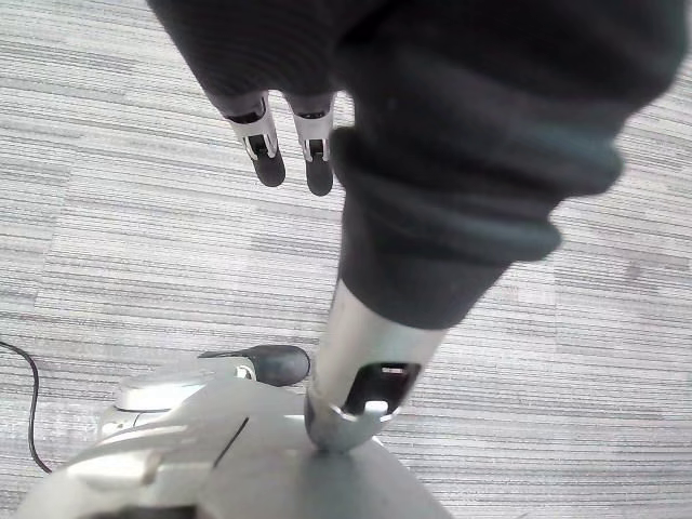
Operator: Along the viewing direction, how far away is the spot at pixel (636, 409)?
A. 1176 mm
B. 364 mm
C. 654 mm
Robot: C. 654 mm
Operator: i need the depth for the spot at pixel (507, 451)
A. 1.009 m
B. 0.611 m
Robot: B. 0.611 m
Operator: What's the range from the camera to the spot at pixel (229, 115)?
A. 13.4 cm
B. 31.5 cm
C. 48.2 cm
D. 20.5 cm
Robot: A. 13.4 cm
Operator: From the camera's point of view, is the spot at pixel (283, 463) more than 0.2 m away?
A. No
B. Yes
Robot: A. No
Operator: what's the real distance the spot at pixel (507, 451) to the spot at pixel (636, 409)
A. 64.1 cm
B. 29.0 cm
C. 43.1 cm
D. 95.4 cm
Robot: B. 29.0 cm
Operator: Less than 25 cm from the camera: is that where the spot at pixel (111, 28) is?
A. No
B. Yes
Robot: A. No
